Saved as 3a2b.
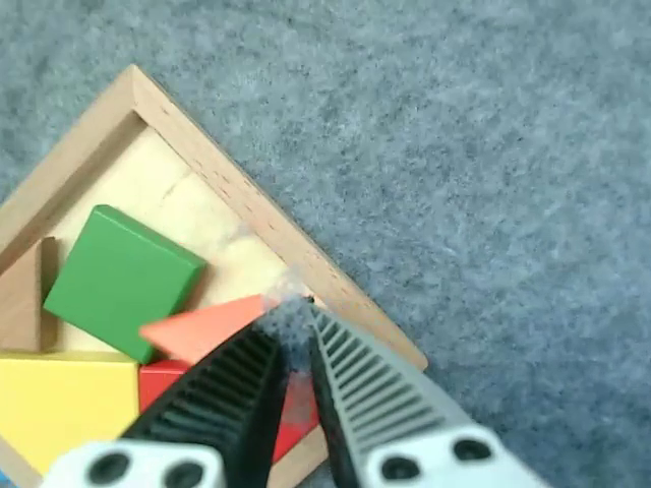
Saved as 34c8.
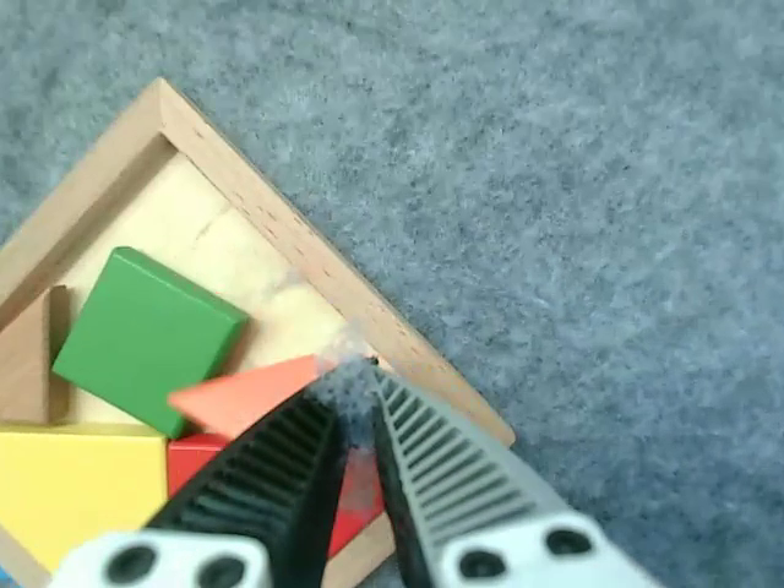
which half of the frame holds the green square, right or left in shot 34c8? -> left
